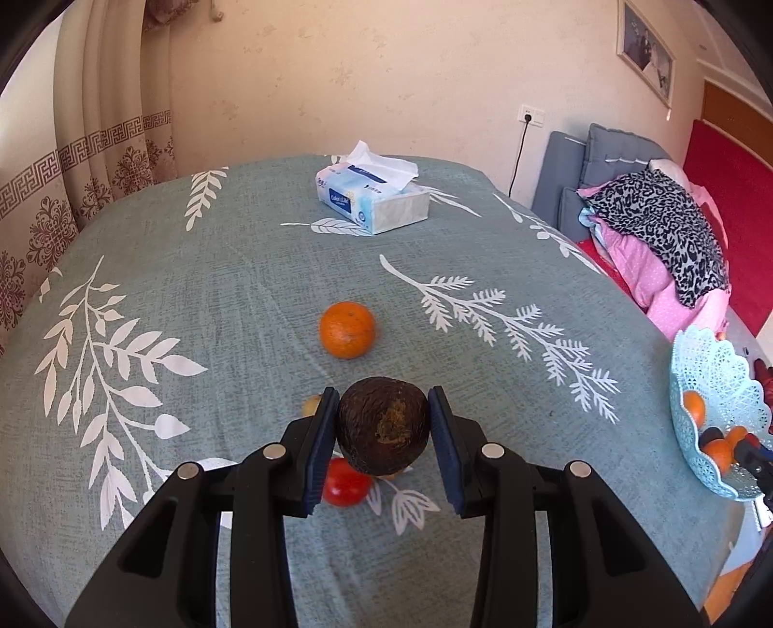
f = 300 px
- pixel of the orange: (x=347, y=329)
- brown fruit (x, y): (x=384, y=427)
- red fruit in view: yes
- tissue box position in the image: (x=372, y=198)
